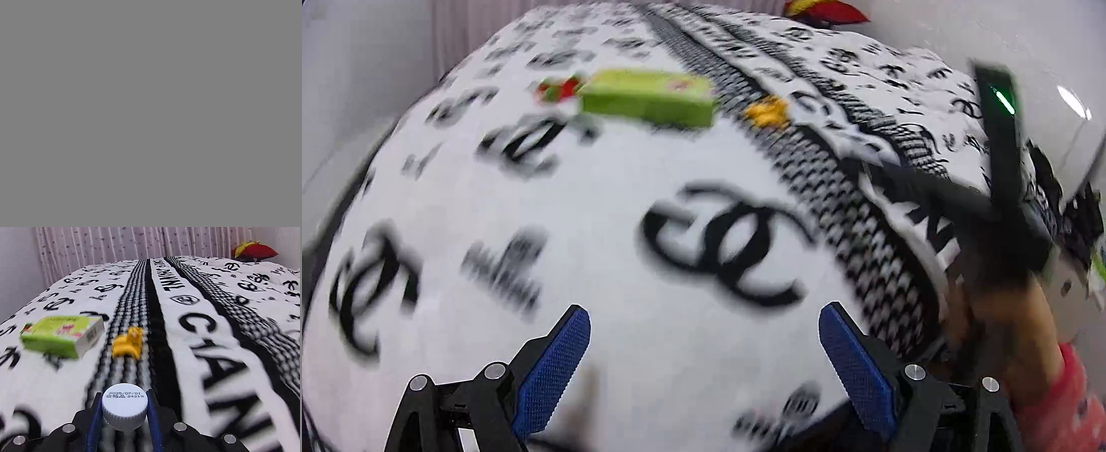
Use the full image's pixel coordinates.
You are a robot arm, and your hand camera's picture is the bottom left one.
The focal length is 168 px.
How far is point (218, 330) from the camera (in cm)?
24.9
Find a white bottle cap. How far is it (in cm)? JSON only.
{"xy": [125, 408], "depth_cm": 10.3}
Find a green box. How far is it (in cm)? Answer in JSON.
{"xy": [64, 335], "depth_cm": 24.1}
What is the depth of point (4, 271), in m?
1.326
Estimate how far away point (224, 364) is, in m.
0.180
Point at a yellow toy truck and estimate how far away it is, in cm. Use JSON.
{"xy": [127, 343], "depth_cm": 22.2}
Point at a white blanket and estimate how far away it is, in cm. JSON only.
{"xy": [219, 335], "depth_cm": 23.8}
